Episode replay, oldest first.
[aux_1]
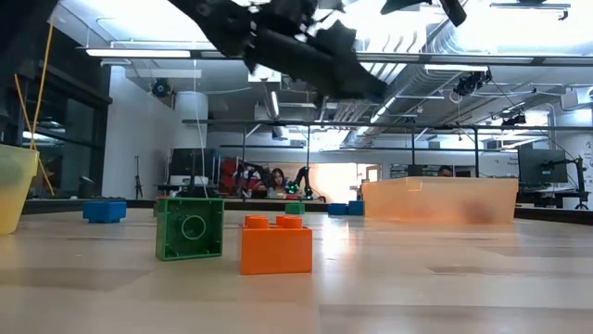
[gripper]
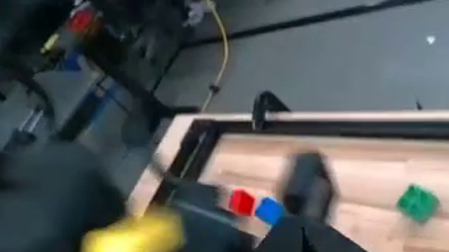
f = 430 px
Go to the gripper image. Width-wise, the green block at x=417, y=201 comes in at 0.039 metres.
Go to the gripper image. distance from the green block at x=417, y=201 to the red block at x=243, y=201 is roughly 0.255 metres
